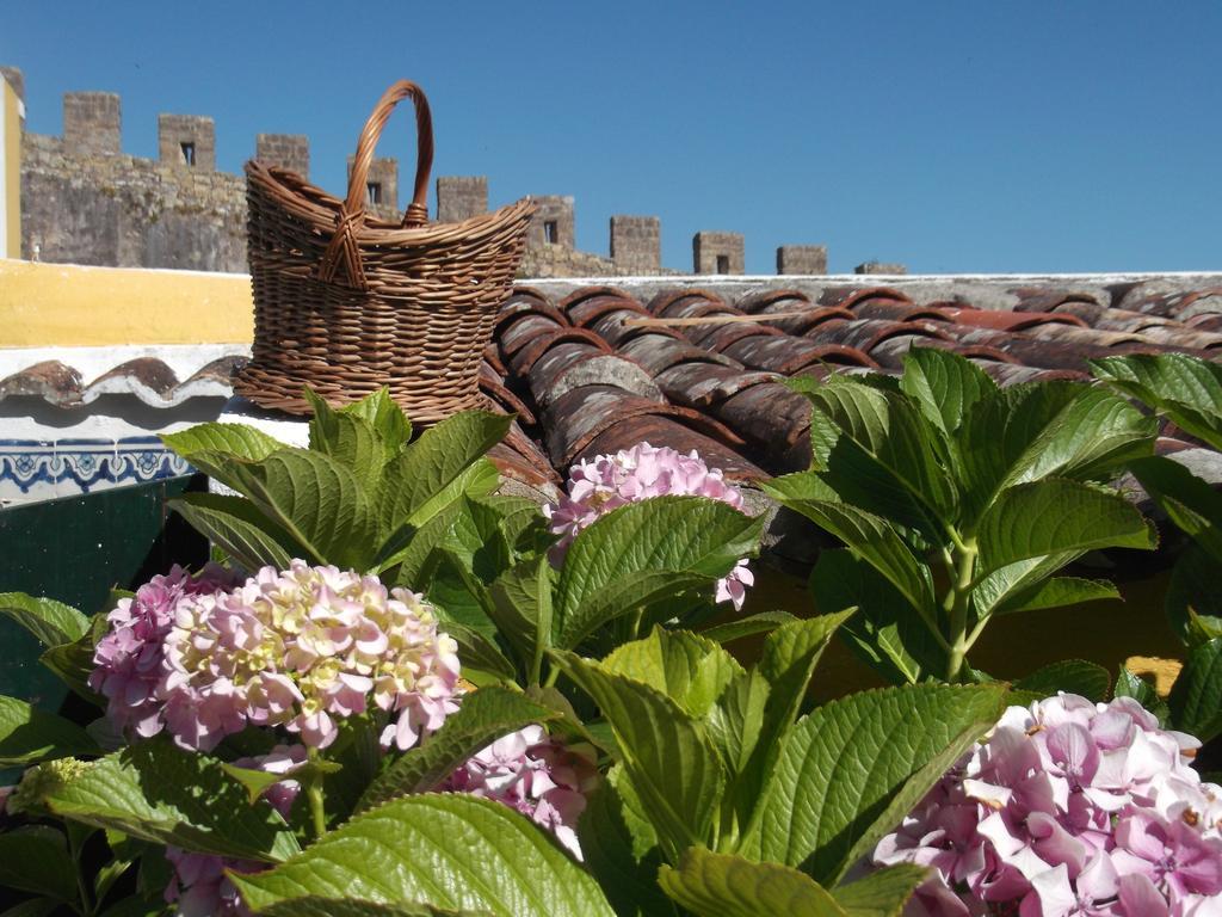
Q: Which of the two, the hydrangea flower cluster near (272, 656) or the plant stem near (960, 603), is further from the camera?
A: The plant stem.
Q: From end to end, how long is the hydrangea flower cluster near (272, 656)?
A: Roughly 7.3in.
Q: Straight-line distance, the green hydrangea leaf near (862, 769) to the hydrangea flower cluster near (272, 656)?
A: Roughly 12.0in.
